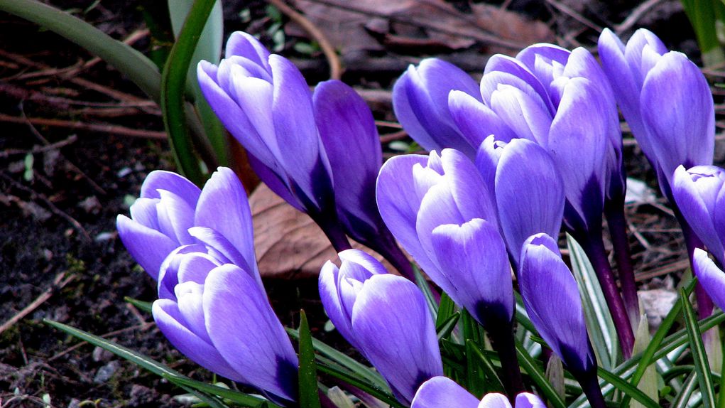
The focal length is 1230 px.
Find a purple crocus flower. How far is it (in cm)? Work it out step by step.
Position in the image: (273, 125)
Endpoints: (228, 39), (343, 243)
Apparent size = √((343 − 228)² + (243 − 39)²) = 234 px
True size ≈ 5.6 cm
Distance = focal length × true size / apparent size = 1230 × 5.6 / 234 = 29.4 cm
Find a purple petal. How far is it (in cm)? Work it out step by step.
Position in the image: (351, 153)
Endpoints: (334, 80), (367, 239)
Apparent size = √((367 − 334)² + (239 − 80)²) = 162 px
True size ≈ 4.0 cm
Distance = focal length × true size / apparent size = 1230 × 4.0 / 162 = 30.4 cm
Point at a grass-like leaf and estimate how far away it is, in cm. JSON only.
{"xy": [708, 404], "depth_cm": 28.6}
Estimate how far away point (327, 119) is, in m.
0.30
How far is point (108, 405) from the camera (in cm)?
39.4
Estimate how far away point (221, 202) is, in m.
0.28
